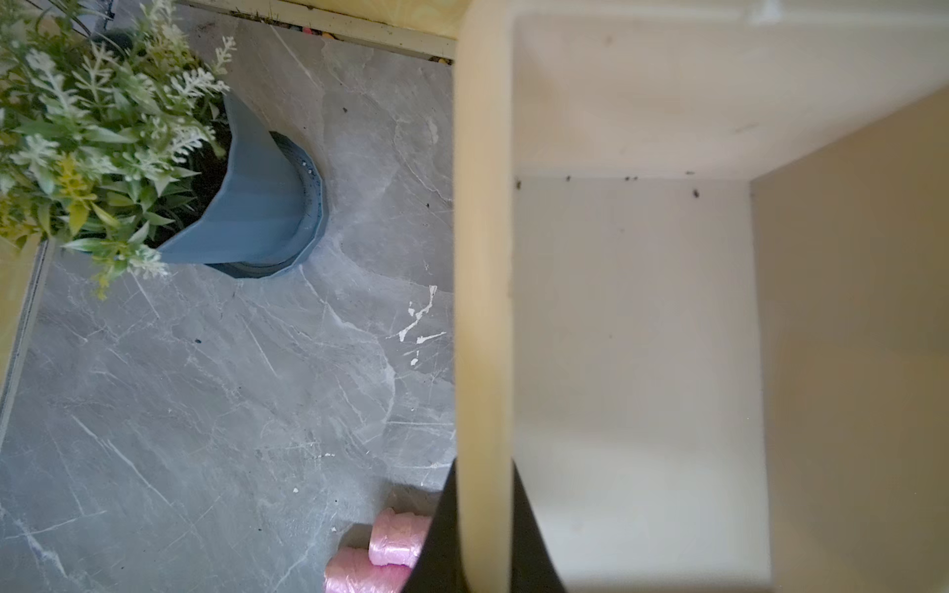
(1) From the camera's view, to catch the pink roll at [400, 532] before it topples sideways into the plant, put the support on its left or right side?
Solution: left
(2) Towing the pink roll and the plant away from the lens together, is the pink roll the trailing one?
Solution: no
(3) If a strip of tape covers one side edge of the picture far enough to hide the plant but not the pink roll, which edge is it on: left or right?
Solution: left
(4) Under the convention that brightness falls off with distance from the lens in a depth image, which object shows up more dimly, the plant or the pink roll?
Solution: the pink roll
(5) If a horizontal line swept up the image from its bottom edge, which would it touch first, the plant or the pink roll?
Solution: the pink roll
